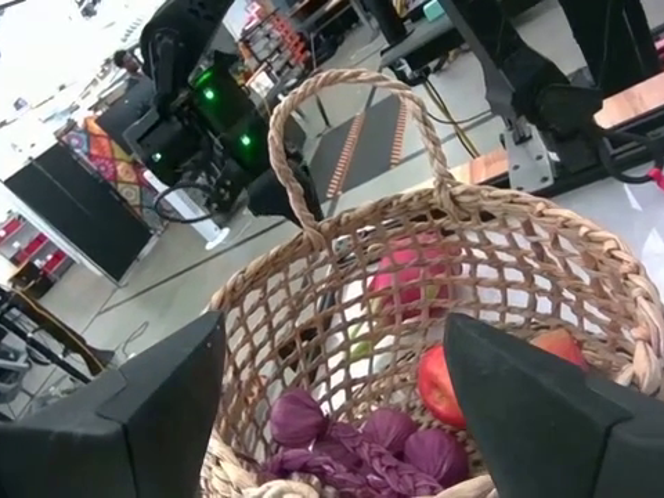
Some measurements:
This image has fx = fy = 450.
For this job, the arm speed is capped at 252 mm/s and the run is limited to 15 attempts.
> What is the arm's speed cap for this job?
252 mm/s
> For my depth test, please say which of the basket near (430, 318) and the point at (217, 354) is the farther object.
basket near (430, 318)
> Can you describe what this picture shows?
Two dark gripper fingers are in front of a woven basket holding a red, apple-like item and a bunch of purple, onion-like bulbs, with robot arms and a workshop-like room behind.
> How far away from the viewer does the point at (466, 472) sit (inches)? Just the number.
13.7
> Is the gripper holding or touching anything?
The fingers are apart and don't appear to be holding anything.
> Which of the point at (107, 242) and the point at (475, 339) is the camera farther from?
point at (107, 242)
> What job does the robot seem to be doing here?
It seems to be putting produce into a basket or taking it out.
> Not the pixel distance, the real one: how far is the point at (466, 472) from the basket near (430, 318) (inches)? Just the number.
5.7
